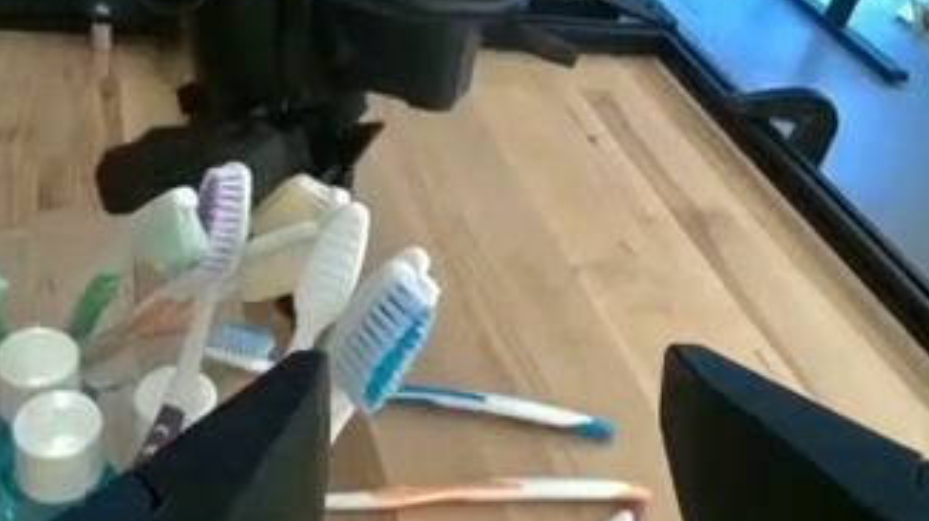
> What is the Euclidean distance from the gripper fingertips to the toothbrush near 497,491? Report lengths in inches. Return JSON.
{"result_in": 10.6}
